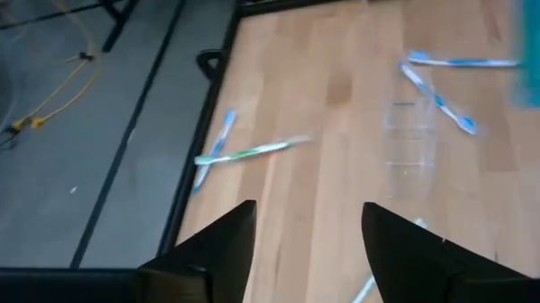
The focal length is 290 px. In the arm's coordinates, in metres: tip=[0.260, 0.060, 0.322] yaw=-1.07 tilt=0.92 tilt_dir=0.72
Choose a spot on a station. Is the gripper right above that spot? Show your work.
Station: at (408, 146)
Where the gripper would land: (356, 300)
Gap right in the image ≈ 0.111 m
Gap up in the image ≈ 0.221 m
Image right, in the arm's axes = (cos(yaw), sin(yaw)) = (cos(-1.07), sin(-1.07)) = (0.480, -0.877)
Image up, in the arm's axes = (-sin(yaw), cos(yaw)) = (0.877, 0.480)
Move = gap right × image right + gap up × image up = 0.111 × (0.480, -0.877) + 0.221 × (0.877, 0.480) = (0.247, 0.009) m
New position = tip + move = (0.260, 0.060) + (0.247, 0.009) = (0.507, 0.069) m
Length of the move = √(0.247² + 0.009²) = 0.247 m
Lined up (within 0.02 m)? 0.247 ≥ 0.02, so no
